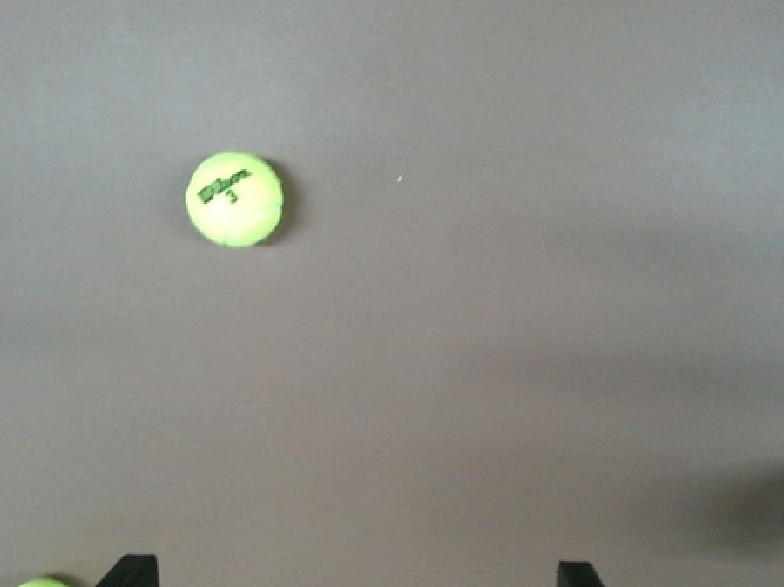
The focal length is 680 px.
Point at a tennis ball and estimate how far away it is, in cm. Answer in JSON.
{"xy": [234, 192], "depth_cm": 47.2}
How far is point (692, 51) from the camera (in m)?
0.494
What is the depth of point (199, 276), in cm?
54.9
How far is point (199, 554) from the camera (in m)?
0.613
